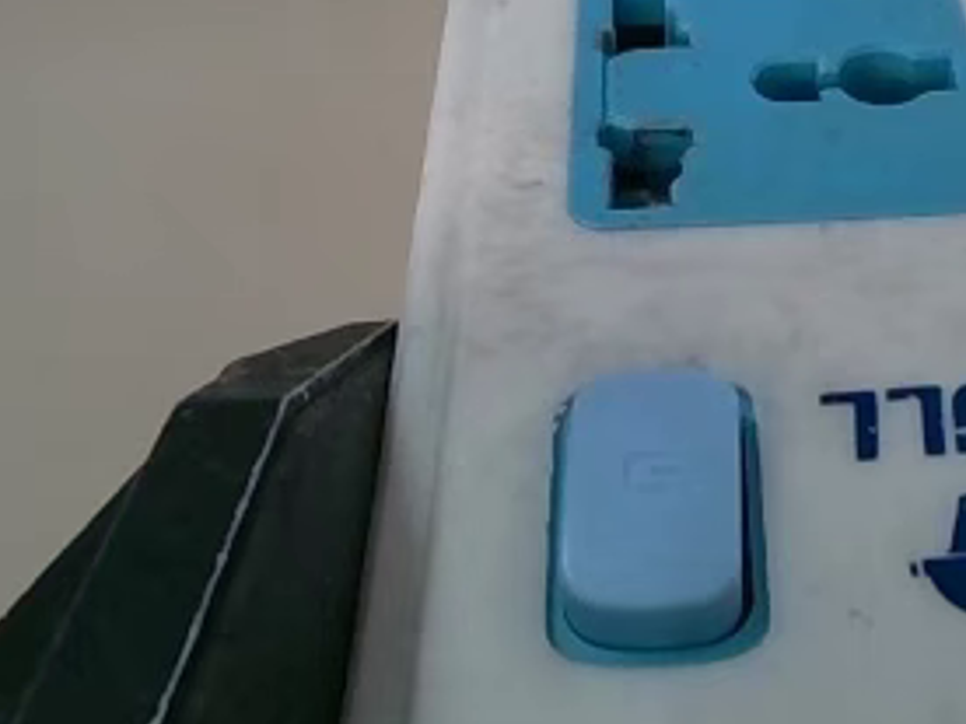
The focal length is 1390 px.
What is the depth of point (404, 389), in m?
0.088
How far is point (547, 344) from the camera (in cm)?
9.0
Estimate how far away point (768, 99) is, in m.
0.111
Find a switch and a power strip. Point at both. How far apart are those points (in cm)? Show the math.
Switch: pixel (649, 529), depth ≈ 7.7 cm
Power strip: pixel (834, 606), depth ≈ 7.7 cm
Offset in the image plane ≈ 1.1 cm
Depth offset = 7.7 − 7.7 = 0.0 cm
Total distance = √(offset in the image plane² + depth offset²) = √(1.1² + 0.0²) = 1.1 cm
